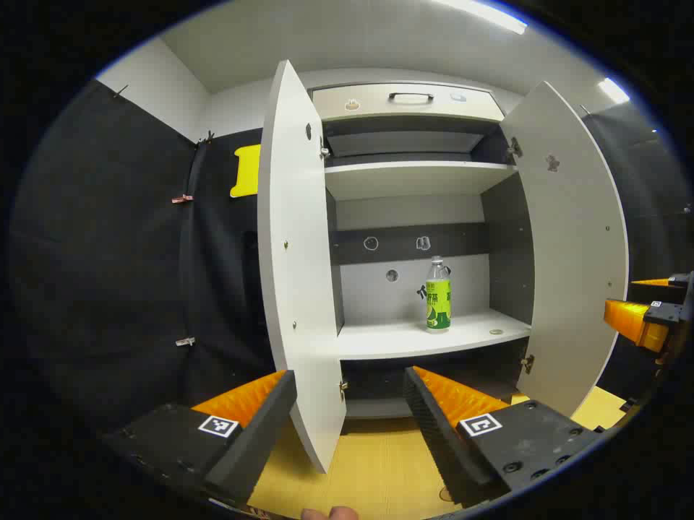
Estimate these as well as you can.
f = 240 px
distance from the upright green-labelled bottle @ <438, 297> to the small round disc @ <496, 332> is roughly 18.6 cm
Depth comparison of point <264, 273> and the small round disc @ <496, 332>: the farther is the small round disc @ <496, 332>.
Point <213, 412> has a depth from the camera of 7.6 cm.
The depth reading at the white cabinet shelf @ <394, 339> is 52.7 cm.
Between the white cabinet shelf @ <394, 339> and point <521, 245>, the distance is 43.7 cm.
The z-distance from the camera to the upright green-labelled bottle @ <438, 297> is 53.8 cm.
